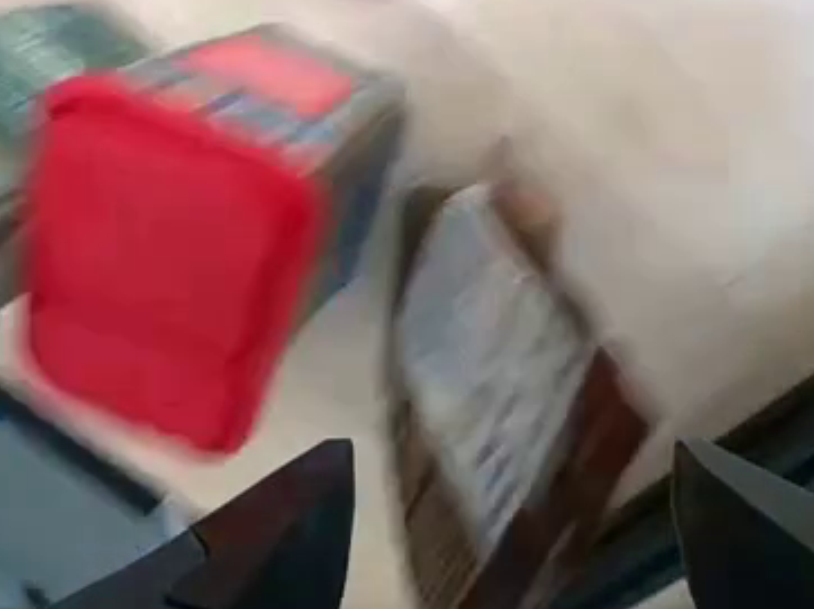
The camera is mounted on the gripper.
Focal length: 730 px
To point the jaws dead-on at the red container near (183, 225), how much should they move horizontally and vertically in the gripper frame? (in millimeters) 54 millimeters left, then 31 millimeters up
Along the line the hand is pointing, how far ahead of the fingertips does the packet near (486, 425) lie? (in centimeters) 1.0 centimeters
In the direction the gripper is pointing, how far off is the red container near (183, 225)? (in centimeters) 2.3 centimeters
